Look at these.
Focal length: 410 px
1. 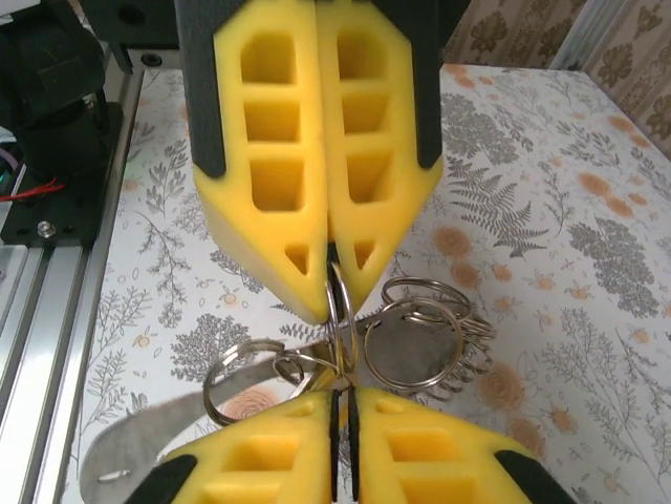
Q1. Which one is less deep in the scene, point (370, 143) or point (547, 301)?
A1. point (370, 143)

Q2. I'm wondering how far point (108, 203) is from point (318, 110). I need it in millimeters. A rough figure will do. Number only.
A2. 374

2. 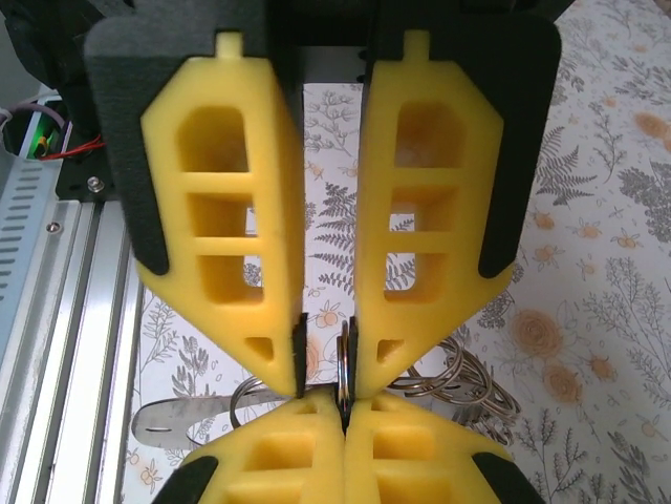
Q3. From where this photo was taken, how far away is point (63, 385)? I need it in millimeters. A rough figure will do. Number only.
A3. 286

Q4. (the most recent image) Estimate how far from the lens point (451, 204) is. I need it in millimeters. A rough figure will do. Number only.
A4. 68

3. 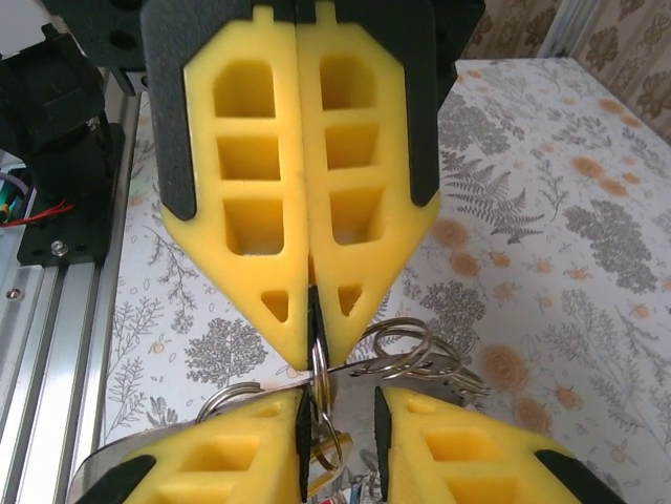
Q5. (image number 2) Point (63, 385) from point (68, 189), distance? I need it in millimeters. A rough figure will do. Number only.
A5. 175

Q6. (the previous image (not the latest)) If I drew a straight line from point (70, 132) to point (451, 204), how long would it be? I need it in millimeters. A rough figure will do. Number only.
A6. 446

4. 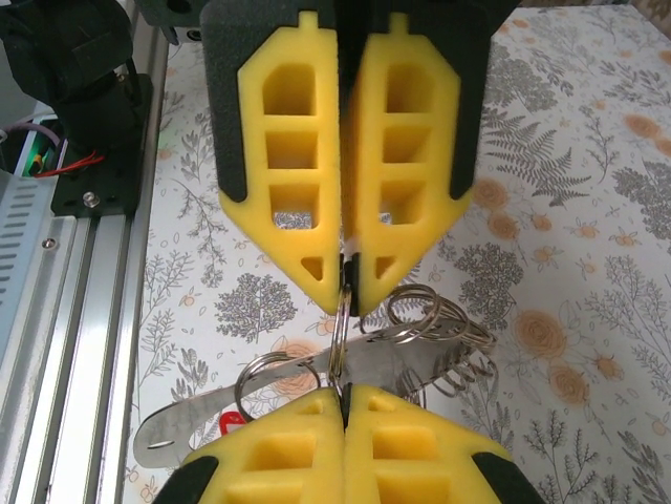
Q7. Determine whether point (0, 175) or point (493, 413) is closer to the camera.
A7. point (493, 413)

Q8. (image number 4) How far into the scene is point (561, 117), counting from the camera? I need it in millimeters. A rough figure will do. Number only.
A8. 478

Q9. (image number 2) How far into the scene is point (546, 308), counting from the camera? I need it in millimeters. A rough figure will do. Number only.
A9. 341

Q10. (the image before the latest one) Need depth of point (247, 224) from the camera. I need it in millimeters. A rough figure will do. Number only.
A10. 81

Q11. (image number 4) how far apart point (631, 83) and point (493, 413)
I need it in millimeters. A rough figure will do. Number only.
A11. 490

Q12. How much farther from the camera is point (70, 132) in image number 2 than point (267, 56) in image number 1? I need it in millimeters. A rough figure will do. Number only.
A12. 316

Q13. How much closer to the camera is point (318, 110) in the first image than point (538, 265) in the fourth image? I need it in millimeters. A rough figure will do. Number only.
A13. 282

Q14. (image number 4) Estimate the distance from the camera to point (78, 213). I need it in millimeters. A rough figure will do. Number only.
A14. 358

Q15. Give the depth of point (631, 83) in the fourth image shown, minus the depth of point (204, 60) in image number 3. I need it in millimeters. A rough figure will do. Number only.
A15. 454

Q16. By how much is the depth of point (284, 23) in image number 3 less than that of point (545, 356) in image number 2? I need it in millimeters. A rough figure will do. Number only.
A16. 246

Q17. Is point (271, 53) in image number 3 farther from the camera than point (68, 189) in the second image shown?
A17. no

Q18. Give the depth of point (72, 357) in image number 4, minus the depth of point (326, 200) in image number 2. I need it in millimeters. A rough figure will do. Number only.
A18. -87

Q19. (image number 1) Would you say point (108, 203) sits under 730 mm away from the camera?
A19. yes

